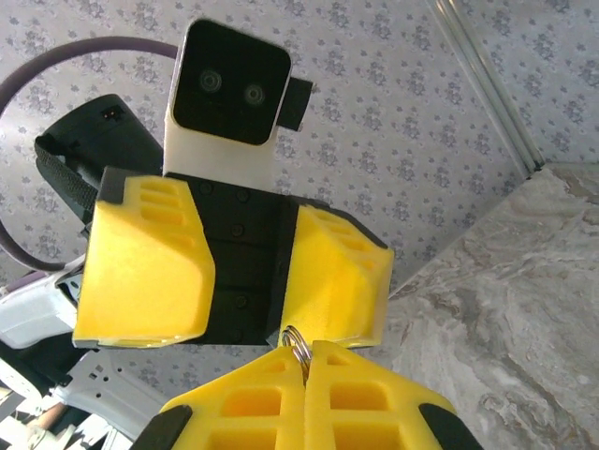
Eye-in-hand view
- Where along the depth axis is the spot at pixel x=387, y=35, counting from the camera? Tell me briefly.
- About 28.0 inches from the camera.
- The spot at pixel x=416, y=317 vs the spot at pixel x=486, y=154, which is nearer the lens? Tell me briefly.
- The spot at pixel x=416, y=317 is closest.
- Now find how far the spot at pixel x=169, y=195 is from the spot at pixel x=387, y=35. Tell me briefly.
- They're about 28.8 inches apart.
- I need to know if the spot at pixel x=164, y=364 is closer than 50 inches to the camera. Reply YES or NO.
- YES
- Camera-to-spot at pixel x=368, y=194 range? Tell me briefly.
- Depth: 30.2 inches.
